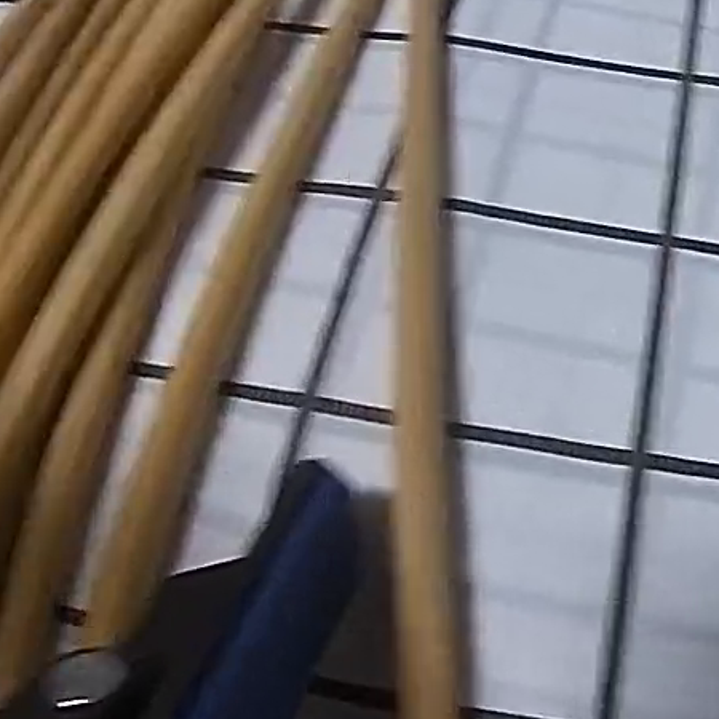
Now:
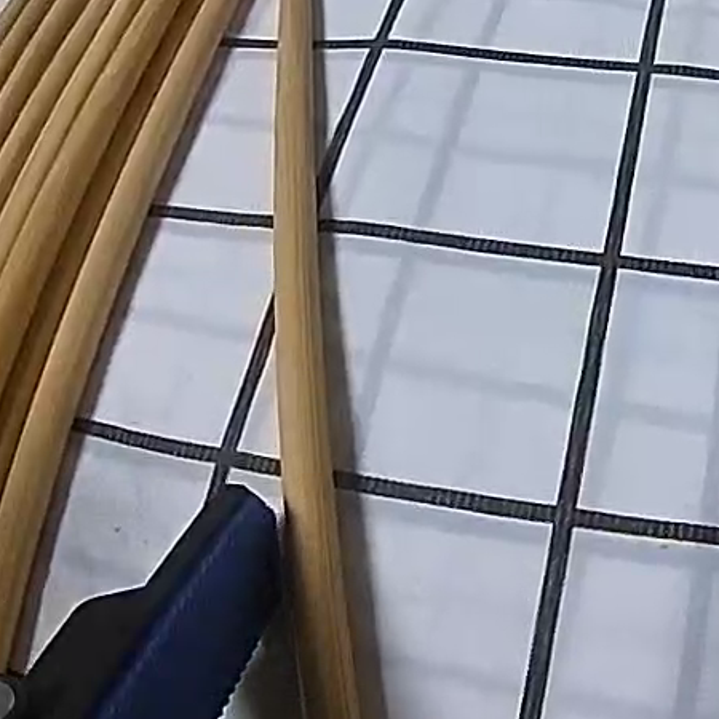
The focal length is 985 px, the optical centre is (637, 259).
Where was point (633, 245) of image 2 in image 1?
[687, 228]
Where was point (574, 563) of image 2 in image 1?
[650, 502]
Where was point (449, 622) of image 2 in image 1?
[533, 553]
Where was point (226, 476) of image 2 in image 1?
[306, 426]
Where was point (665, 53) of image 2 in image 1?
[704, 66]
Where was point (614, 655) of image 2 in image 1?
[690, 585]
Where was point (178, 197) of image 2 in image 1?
[244, 164]
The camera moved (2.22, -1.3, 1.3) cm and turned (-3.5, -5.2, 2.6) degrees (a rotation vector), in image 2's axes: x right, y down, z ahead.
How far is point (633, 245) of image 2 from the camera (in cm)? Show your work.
In image 1: (687, 228)
Lens distortion: small
Corrected for the turn = (687, 228) rotated by (3.5, 5.2, -2.6) degrees = (775, 163)
Parallax in x = 775 - 633 = 142 px
Pixels from centre = 775 - 637 = 138 px
Depth = (focal length × move right - pixels from centre × move ahead) / parallax = (985 × 2.22 - 138 × 1.3) / 142 = (2186.7 - 179.4) / 142 = 2007.3 / 142 = 14.1 cm
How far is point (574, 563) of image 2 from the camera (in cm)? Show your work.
In image 1: (650, 502)
Lens distortion: too large to triangulate
Depth ≈ 11.5 cm
